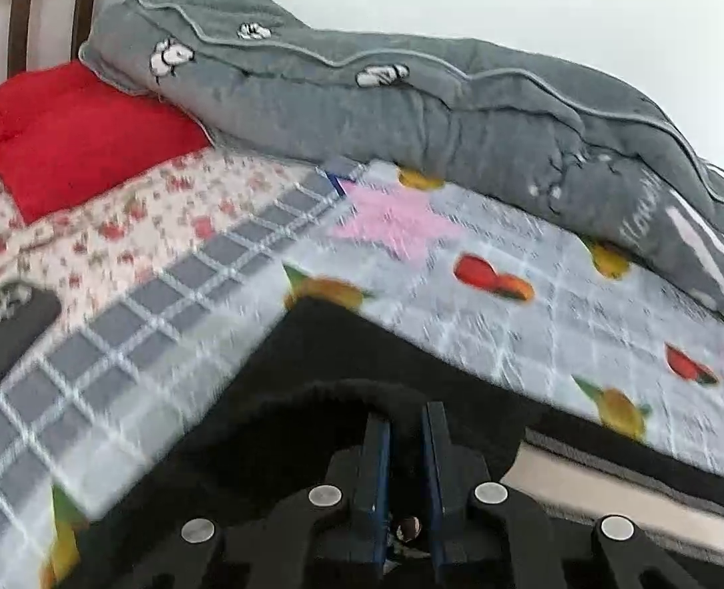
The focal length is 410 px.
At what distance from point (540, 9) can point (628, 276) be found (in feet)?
1.695

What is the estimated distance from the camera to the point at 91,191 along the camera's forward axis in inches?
14.21

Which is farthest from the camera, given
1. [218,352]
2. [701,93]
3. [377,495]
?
[701,93]

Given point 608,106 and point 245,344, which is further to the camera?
point 608,106

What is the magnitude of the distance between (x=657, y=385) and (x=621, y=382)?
5.2 cm

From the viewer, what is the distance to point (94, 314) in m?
0.237

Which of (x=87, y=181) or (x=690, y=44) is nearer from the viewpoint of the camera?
(x=87, y=181)

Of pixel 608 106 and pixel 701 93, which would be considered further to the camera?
pixel 701 93

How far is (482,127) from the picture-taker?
18.36 inches

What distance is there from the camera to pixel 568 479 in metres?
0.200

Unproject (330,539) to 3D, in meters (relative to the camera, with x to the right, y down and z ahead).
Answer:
(-0.007, 0.045, 0.066)

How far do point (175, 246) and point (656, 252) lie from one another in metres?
0.503

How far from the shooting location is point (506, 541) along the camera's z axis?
0.060m

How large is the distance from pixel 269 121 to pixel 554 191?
358 millimetres

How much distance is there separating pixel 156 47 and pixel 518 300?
55.1 centimetres

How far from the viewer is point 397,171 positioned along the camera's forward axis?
46.0 cm

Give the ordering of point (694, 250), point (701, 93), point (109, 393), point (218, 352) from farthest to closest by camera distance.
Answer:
1. point (701, 93)
2. point (694, 250)
3. point (218, 352)
4. point (109, 393)

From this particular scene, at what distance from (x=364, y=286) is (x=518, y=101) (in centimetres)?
32.5

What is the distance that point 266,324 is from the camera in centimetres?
26.6

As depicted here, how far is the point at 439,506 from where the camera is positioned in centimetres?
7.2

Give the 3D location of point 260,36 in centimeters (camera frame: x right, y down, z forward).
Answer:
(-16.2, -38.9, 52.1)

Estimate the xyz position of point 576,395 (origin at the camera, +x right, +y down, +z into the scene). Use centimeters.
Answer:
(15.2, 7.1, 25.8)

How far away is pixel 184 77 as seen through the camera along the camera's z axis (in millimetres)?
446
